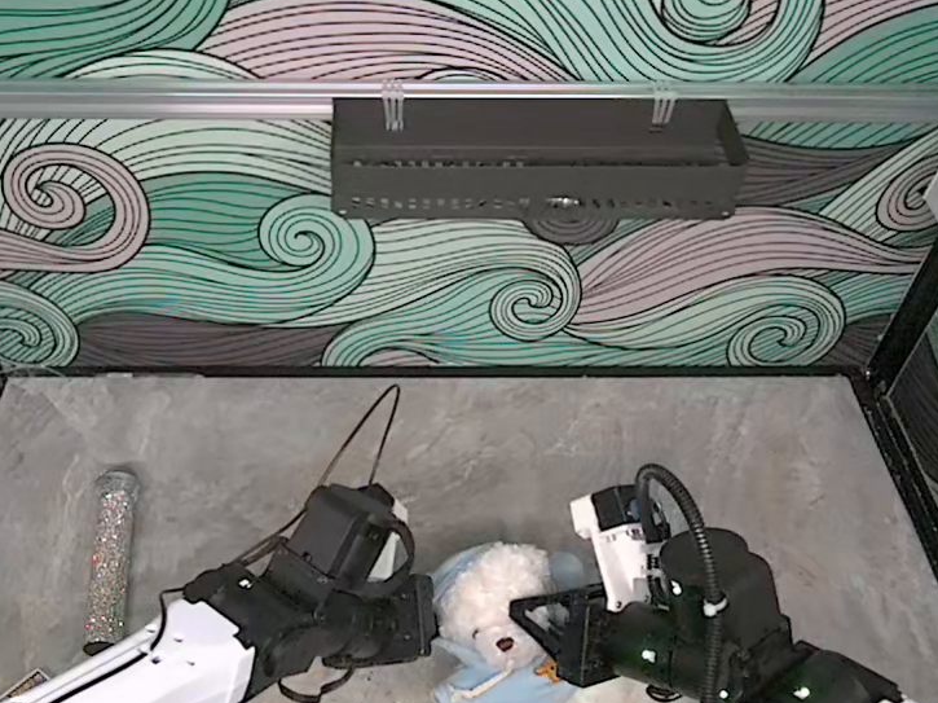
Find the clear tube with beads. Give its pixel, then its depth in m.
(114, 491), 1.055 m
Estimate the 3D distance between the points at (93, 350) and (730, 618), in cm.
93.9
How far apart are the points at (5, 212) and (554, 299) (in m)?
0.672
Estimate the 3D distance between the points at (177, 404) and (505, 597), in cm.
59.9
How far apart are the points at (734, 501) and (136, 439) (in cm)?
72.7
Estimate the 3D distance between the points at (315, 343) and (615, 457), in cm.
41.2
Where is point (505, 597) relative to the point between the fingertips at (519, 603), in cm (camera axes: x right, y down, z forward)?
-1.3, -0.7, -1.3
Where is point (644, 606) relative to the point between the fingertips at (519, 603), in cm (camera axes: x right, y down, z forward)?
8.1, -1.3, -9.1
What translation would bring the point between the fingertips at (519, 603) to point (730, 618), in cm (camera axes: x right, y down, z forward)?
10.4, -2.4, -20.2
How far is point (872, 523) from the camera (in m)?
1.084
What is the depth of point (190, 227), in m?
1.126
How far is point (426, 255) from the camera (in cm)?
113.6
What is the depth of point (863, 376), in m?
1.258
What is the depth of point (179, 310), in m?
1.248
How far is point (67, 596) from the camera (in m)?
1.019
